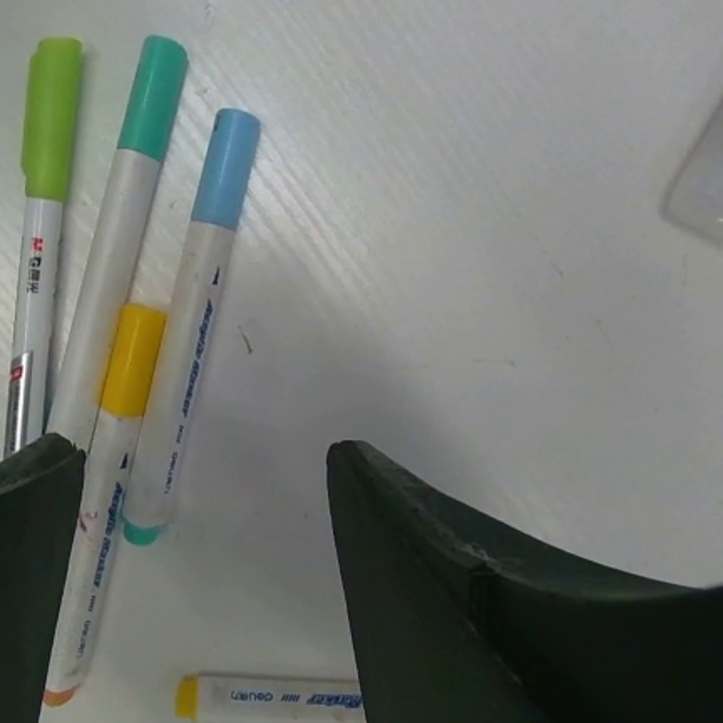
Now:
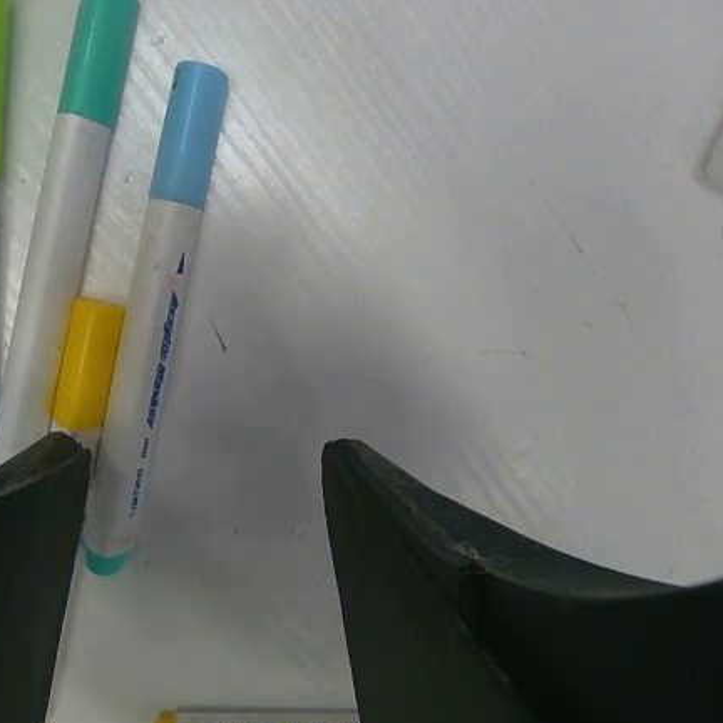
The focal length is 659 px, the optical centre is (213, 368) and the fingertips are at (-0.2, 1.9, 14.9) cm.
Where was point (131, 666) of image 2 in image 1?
[160, 631]
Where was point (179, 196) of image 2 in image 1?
[216, 219]
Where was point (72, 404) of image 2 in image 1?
[119, 394]
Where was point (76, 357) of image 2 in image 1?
[123, 354]
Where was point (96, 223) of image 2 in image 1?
[144, 241]
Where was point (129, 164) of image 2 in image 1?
[175, 193]
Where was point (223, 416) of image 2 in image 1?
[248, 409]
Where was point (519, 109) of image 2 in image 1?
[507, 153]
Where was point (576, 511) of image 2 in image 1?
[559, 505]
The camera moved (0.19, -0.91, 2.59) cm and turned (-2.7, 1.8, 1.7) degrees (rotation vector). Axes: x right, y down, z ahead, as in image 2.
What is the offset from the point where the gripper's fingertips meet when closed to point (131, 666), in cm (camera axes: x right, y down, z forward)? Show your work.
In image 1: (160, 631)
Lens distortion: small
With the camera's turn undone = (160, 631) rotated by (2.7, -1.8, -1.7) degrees = (147, 598)
Disparity in y = 598 - 666 = -68 px
Pixels from centre = 598 - 368 = 230 px
Depth = (focal length * move down - pixels from centre * move ahead) / disparity = (659 * (-0.91) - 230 * 2.59) / (-68) = (-599.69 - 595.7) / (-68) = -1195.39 / (-68) = 17.6 cm
Right of the camera = (x - centre x) * depth / focal length = (131 - 213) * 17.6 / 659 = -2.2 cm
Down from the camera = (y - centre y) * depth / focal length = (666 - 368) * 17.6 / 659 = 8.0 cm
From the fingertips = (right, down, depth) - fingertips = (-2.2, 8.0, 17.6) - (-0.2, 1.9, 14.9) = (-2.0, 6.1, 2.7) cm
Would closing now pinch that exact spot? no
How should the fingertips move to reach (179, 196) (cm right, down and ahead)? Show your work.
In image 1: (216, 219)
Lens distortion: small, but the shift is too small to rely on once the turn is undone
Depth by eye ~ 14.9 cm
Right of the camera = (x - centre x) * depth / focal length = (179 - 213) * 14.9 / 659 = -0.8 cm
Down from the camera = (y - centre y) * depth / focal length = (196 - 368) * 14.9 / 659 = -3.9 cm
From the fingertips = (right, down, depth) - fingertips = (-0.8, -3.9, 14.9) - (-0.2, 1.9, 14.9) = (-0.6, -5.8, 0.0) cm
Would closing now pinch that exact spot? no
